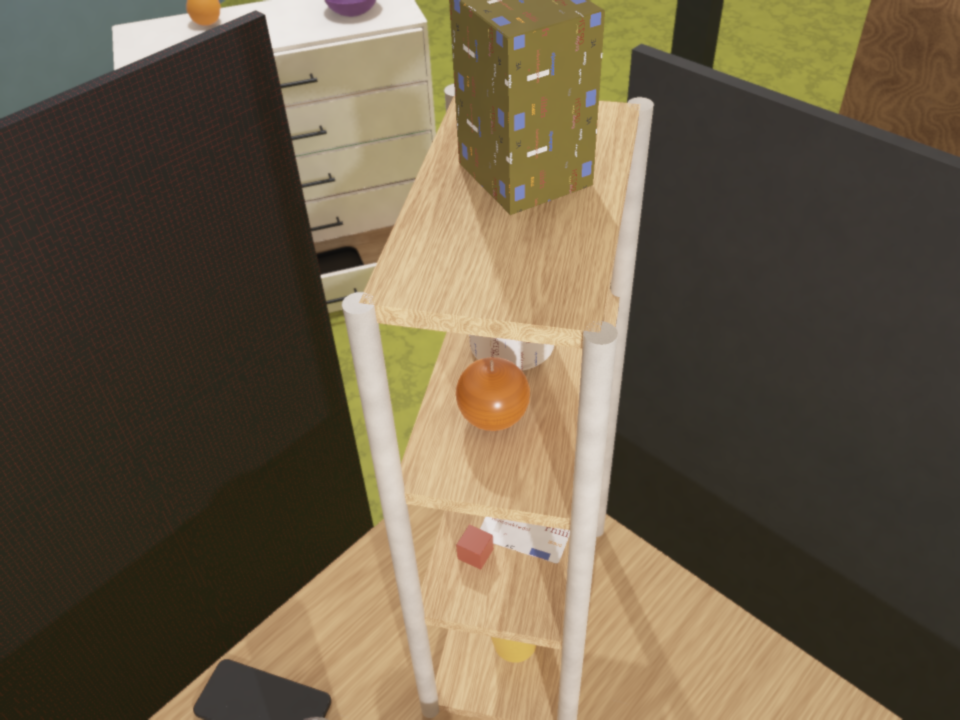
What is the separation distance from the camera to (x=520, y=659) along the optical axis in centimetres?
99.4

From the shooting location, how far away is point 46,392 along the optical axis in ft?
3.641

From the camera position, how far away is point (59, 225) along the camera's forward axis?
101.5 cm

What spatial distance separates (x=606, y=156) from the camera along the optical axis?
65.6 centimetres

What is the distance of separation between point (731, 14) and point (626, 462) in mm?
2798

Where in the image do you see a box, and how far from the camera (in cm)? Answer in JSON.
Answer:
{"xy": [527, 95], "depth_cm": 55.1}

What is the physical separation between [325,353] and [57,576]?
0.517 meters

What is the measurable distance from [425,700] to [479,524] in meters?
0.208

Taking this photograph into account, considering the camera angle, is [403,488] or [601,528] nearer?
[403,488]

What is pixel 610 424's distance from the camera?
0.972 m

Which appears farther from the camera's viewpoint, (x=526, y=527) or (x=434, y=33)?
(x=434, y=33)

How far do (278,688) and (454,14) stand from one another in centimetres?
75.8

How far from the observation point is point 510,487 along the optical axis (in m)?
0.689

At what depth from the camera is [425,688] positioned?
0.922 metres

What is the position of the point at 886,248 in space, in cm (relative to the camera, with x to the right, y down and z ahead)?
(45.4, -12.5, 99.2)

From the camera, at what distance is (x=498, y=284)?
559mm

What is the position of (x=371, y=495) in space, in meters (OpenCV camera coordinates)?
(-0.252, 0.314, 2.060)

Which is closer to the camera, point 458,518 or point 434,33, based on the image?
point 458,518
